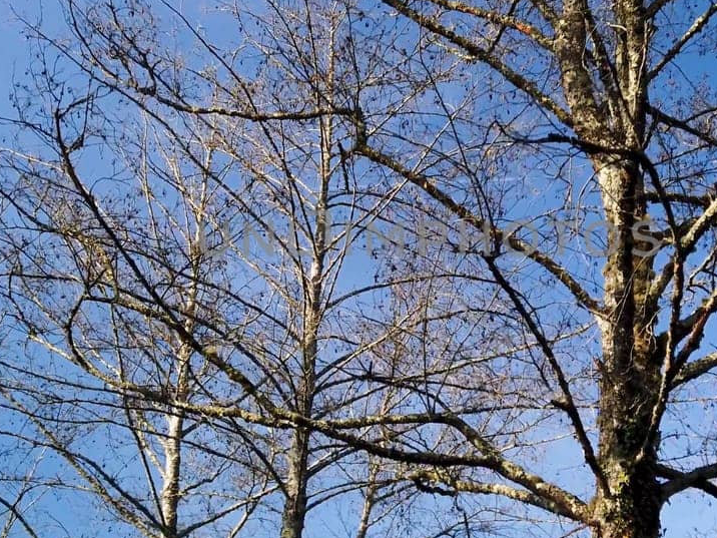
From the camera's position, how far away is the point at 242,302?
4703 mm

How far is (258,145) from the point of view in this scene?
7230 millimetres

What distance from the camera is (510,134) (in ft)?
12.1

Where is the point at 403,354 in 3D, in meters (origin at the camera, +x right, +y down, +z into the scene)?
(0.35, 0.65, 7.27)

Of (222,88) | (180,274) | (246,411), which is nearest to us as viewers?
(180,274)

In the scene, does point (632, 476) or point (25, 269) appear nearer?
point (632, 476)

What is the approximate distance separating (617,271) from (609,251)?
0.11 m

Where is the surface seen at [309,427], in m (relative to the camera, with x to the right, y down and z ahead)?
(-0.20, 0.68, 4.09)

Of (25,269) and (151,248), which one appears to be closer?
(151,248)

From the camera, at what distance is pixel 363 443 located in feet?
13.6

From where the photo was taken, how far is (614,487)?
406 centimetres

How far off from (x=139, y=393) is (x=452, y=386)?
6.40 ft

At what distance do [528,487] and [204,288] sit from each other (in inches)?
73.0

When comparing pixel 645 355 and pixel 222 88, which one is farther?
pixel 222 88

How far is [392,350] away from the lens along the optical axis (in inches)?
291

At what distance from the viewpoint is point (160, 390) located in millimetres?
4580

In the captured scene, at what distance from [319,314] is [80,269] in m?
2.86

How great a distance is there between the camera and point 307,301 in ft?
23.9

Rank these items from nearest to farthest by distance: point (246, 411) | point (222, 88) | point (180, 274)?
1. point (180, 274)
2. point (246, 411)
3. point (222, 88)

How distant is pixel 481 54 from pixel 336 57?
84 cm

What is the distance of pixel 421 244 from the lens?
5.39 m

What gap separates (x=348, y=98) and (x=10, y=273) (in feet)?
5.50

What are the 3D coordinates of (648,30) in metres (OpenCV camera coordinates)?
(1.33, -1.09, 4.20)
